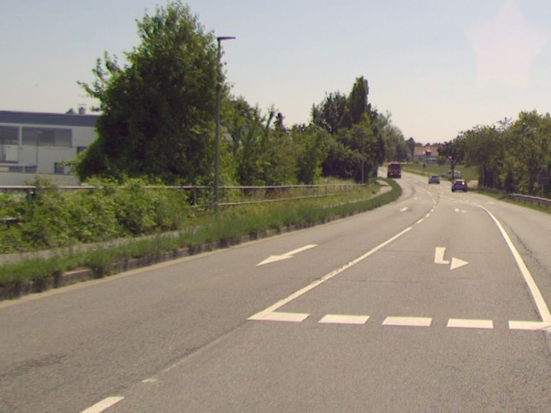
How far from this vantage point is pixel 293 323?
26.7 feet

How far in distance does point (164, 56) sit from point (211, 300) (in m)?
16.7

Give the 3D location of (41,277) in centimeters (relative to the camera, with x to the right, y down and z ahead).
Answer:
(-310, 92, 1115)

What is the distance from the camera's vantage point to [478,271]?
1265 cm

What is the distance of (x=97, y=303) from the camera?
9.83 meters

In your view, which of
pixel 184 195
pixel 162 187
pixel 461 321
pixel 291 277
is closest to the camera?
pixel 461 321

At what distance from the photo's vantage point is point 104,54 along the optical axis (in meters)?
26.7

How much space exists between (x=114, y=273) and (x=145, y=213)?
7196 millimetres

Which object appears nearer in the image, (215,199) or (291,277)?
(291,277)

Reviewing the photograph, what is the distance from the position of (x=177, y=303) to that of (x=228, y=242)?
893 cm

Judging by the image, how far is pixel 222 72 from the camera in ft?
88.3

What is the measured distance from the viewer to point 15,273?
10.6 metres

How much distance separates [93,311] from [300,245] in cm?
974

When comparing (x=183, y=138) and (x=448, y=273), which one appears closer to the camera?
(x=448, y=273)

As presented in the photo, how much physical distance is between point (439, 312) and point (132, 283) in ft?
15.7

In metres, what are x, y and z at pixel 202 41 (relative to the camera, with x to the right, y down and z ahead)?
(-2.37, -5.38, 26.75)

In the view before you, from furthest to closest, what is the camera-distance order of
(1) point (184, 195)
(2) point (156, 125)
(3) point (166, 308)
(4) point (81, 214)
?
(2) point (156, 125) → (1) point (184, 195) → (4) point (81, 214) → (3) point (166, 308)

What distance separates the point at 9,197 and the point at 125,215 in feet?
11.1

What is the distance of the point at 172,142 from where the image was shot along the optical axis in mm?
26304

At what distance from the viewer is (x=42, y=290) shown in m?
11.0

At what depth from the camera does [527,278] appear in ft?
38.4

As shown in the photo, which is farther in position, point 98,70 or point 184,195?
point 98,70

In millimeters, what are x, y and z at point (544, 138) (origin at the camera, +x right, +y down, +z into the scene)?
(27572, -6767, 75880)
